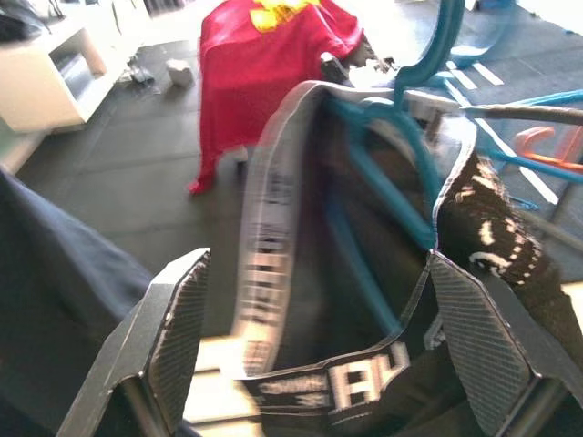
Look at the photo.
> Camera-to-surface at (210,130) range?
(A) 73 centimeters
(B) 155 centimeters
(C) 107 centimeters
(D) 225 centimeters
(C)
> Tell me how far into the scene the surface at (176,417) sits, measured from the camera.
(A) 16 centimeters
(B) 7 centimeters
(B)
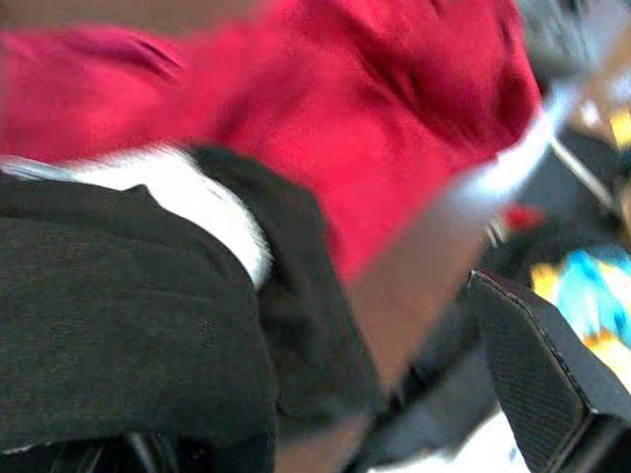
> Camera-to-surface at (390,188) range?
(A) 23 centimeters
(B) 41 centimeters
(A)
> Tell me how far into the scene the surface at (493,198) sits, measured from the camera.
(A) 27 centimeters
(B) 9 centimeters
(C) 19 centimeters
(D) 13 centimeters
(A)
